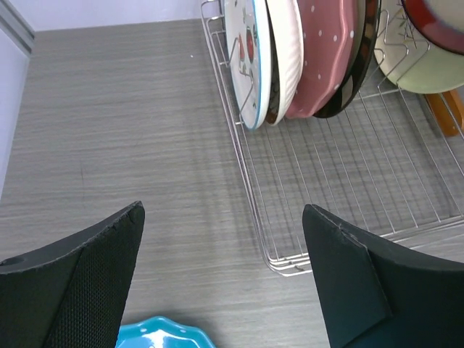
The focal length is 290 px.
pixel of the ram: ram not found
